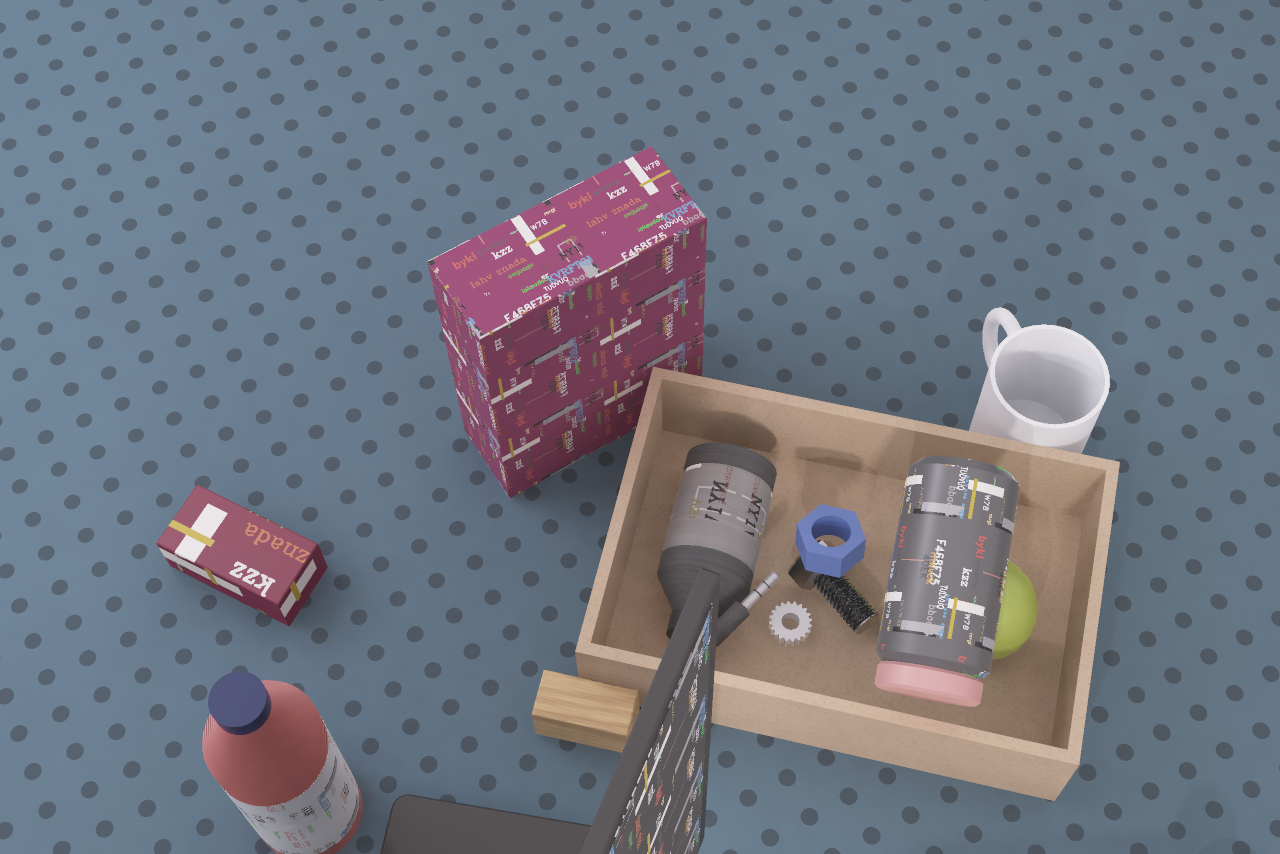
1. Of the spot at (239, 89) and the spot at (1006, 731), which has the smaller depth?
Should be the spot at (1006, 731).
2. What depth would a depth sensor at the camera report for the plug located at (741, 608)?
That's 1103 mm.
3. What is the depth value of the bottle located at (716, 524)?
I'd estimate 1123 mm.
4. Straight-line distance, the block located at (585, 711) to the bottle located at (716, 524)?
roughly 141 mm
